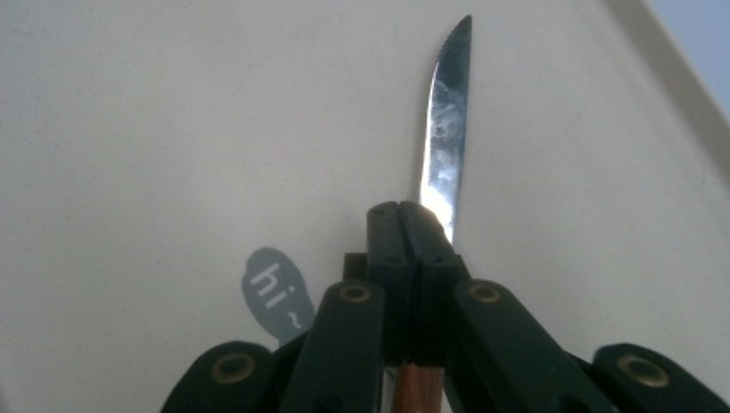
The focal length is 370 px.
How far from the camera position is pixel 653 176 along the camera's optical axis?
14.5 cm

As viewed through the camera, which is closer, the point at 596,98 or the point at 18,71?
the point at 18,71

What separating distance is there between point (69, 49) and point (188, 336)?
0.101 meters

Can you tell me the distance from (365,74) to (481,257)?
3.02 inches

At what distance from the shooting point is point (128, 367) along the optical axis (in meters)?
0.104

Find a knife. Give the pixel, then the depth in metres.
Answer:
(446,129), 0.135 metres

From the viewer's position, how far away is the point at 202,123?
12.3 cm

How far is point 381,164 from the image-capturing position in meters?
0.129

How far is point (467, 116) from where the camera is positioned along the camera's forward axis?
13.8cm

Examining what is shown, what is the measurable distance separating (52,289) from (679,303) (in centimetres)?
20.5

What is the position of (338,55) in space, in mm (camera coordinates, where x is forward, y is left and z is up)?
(136, 9, 55)

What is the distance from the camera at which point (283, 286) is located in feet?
0.379

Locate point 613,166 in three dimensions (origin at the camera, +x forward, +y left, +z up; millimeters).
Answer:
(144, -97, 16)

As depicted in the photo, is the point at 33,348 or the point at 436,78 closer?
the point at 33,348

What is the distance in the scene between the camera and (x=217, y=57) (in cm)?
12.9

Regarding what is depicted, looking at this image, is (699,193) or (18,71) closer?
(18,71)

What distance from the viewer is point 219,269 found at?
4.49 inches

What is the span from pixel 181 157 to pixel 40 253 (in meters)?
0.048
